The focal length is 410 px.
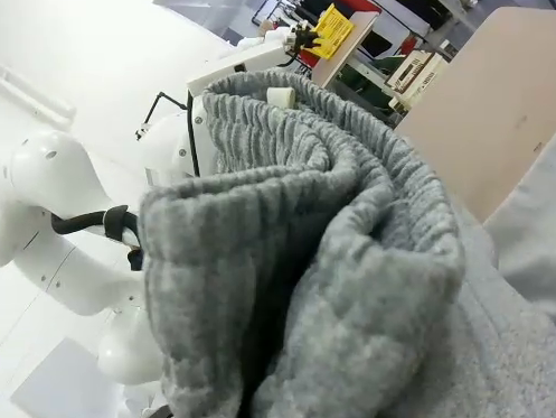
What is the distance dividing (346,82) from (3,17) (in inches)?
161.70

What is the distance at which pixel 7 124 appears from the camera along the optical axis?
3.88 meters

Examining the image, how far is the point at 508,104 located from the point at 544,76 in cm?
5.9

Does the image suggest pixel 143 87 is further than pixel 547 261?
Yes

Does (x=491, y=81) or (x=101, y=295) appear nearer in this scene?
(x=491, y=81)

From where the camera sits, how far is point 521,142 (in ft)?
1.18

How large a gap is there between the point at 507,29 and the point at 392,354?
0.64m

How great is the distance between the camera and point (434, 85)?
25.99 inches

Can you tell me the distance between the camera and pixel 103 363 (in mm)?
641

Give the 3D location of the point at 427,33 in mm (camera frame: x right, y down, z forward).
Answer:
(1632, -1964, 3974)

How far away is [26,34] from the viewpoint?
12.534 ft

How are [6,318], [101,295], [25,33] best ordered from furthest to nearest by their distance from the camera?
[25,33] > [6,318] > [101,295]

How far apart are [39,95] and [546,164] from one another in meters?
5.12

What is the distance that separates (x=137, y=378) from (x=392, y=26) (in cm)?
426.5

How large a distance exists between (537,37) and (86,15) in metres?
4.58

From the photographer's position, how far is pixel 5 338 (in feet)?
8.23

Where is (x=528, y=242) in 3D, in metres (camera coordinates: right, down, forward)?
(0.204, 0.024, 0.285)

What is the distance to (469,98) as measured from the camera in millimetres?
517

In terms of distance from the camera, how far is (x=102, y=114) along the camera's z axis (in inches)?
169.80

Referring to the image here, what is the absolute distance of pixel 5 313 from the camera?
264.3 cm

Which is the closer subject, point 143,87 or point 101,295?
point 101,295

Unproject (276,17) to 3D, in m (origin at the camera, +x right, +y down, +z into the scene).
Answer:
(-0.017, -2.023, 3.950)

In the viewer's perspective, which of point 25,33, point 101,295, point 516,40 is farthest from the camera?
point 25,33
